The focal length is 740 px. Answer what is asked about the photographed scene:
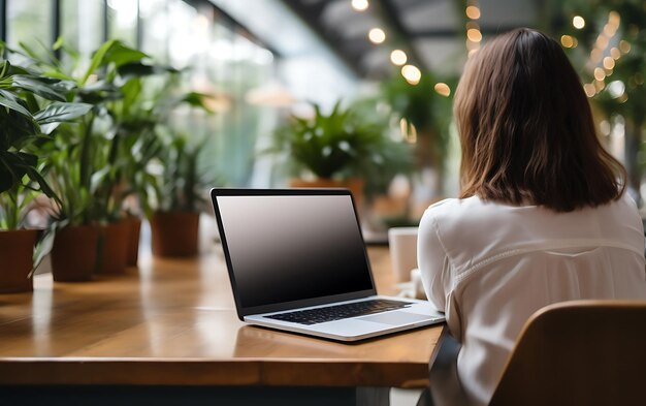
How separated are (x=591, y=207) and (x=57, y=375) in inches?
36.8

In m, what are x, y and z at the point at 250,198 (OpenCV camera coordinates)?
(-0.15, -0.01, 1.50)

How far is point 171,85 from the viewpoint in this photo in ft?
8.39

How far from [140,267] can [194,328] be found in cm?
112

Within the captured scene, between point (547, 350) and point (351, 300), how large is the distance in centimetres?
56

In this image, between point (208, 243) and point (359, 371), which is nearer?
point (359, 371)

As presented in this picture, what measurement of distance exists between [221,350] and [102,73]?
1.35 meters

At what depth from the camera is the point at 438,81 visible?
477cm

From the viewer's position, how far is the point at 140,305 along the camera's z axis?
5.24ft

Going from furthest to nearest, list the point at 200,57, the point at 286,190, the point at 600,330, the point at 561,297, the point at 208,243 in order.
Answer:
1. the point at 200,57
2. the point at 208,243
3. the point at 286,190
4. the point at 561,297
5. the point at 600,330

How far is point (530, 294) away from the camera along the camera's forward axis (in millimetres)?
1265

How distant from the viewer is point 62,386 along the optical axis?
44.9 inches

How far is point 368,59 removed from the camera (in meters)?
9.41

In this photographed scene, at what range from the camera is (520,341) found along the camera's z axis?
3.49ft

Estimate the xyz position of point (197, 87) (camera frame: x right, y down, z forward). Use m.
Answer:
(-1.20, -1.11, 7.12)

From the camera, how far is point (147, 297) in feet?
5.65

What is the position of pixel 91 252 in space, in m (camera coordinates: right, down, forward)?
(-0.63, 0.13, 2.01)

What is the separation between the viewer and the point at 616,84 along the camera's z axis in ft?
17.7

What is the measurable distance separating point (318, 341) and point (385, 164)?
218 centimetres

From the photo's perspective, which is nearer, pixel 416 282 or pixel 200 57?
pixel 416 282

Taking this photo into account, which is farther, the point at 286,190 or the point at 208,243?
the point at 208,243

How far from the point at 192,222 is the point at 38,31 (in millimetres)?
1941

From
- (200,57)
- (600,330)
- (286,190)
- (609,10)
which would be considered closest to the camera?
(600,330)
